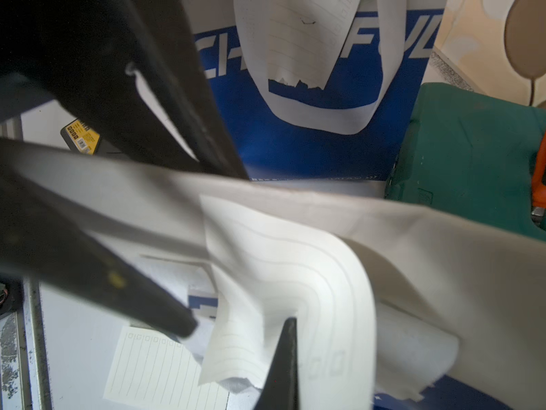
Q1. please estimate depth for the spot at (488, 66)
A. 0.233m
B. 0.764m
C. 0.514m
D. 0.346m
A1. D.

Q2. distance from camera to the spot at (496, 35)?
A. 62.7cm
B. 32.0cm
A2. B.

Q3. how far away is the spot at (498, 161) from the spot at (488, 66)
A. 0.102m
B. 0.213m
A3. B.

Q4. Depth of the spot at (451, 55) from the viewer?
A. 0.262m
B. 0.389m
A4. B.

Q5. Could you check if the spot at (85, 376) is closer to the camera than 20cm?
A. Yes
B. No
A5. B.

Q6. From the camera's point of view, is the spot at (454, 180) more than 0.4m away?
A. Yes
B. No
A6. B.

